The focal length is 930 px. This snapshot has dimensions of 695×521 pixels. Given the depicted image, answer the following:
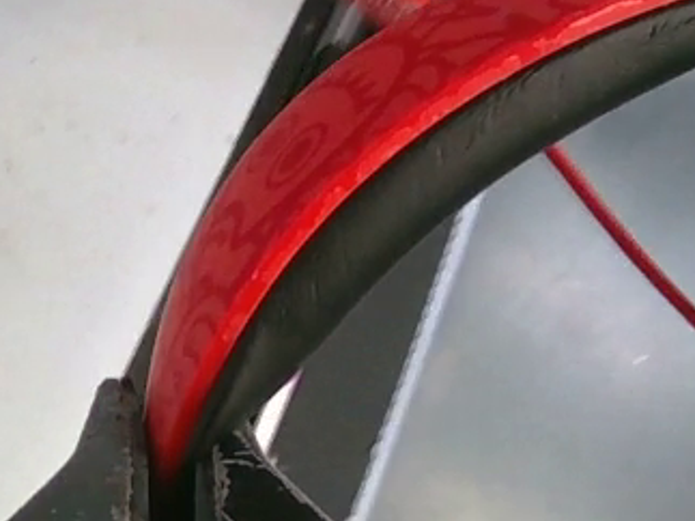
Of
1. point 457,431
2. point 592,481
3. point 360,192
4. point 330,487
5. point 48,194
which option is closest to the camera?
point 360,192

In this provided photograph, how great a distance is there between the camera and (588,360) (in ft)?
2.06

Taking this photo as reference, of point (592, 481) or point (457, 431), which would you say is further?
point (592, 481)

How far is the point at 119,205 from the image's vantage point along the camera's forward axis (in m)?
0.46

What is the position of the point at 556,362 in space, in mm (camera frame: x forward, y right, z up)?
(610, 127, -65)

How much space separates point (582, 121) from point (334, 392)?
408 mm

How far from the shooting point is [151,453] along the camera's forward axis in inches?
4.22

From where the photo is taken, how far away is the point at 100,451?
0.345 ft

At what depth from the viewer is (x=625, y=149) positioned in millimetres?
688

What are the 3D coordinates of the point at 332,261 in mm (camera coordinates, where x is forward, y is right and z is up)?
(101, -2, 0)

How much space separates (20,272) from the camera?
0.43 meters

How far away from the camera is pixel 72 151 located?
1.485 feet

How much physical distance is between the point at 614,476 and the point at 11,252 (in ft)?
1.33

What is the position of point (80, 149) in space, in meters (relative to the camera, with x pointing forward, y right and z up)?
(0.456, -0.136, 0.056)

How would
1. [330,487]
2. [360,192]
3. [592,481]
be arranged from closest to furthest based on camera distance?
[360,192] < [330,487] < [592,481]

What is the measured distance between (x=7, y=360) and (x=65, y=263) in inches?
2.20

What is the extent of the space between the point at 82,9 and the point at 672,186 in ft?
1.46

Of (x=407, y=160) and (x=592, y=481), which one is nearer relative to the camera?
(x=407, y=160)

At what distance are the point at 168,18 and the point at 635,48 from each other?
43.4 centimetres

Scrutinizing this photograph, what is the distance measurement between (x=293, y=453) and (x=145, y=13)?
9.74 inches

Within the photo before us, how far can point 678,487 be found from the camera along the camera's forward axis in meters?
0.65

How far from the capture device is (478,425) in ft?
1.84

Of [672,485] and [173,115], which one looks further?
[672,485]
